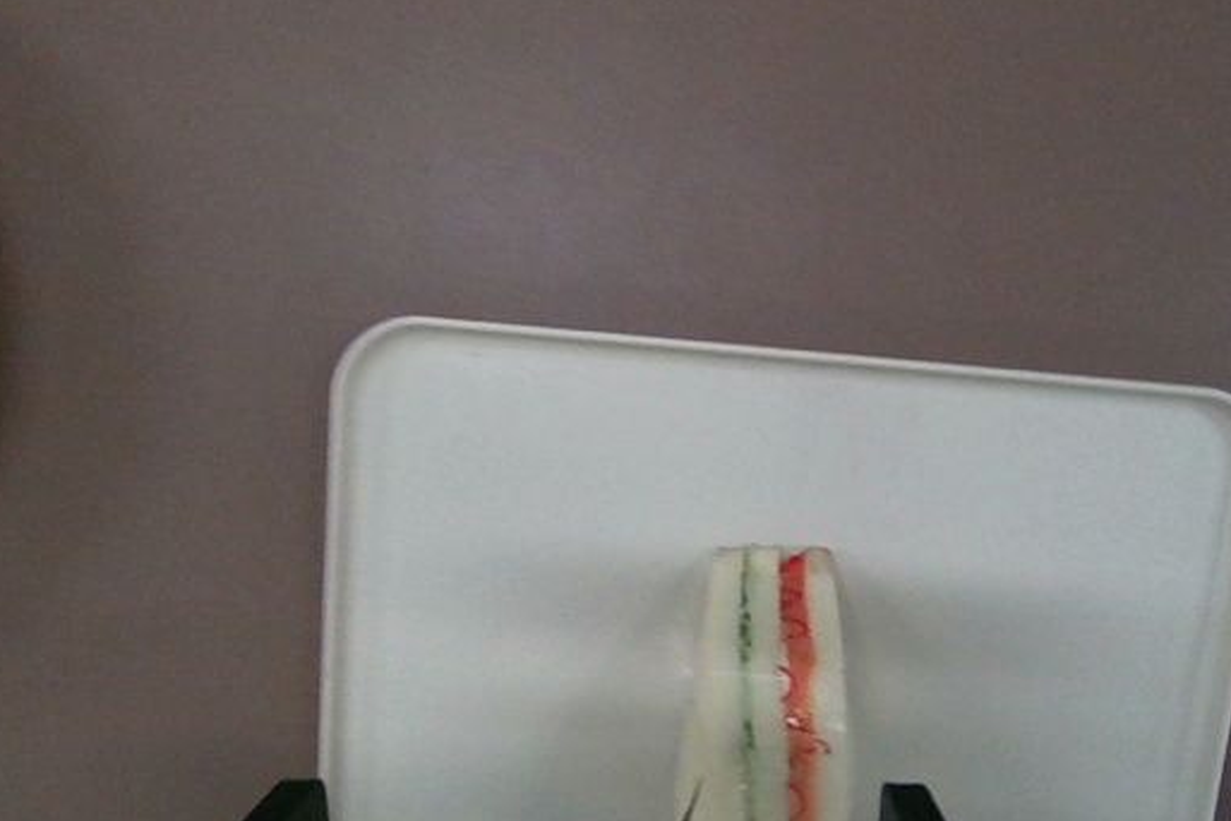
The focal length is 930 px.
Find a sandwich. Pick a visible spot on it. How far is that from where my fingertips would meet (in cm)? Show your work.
Where the fingertips would meet: at (611, 795), depth ≈ 16.3 cm
Sandwich: at (773, 747), depth ≈ 35.4 cm
Forward = object depth - fingertip depth = 35.4 - 16.3 = 19.1 cm
Right of the fingertips ≈ 4.7 cm
Down from the fingertips ≈ 4.3 cm
Distance = sqrt(forward^2 + right^2 + down^2) = sqrt(19.1^2 + 4.7^2 + 4.3^2) = 20.1 cm
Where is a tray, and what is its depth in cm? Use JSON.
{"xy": [507, 560], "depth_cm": 38.3}
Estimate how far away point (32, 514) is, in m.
0.38
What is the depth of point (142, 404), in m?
0.38
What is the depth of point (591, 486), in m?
0.38
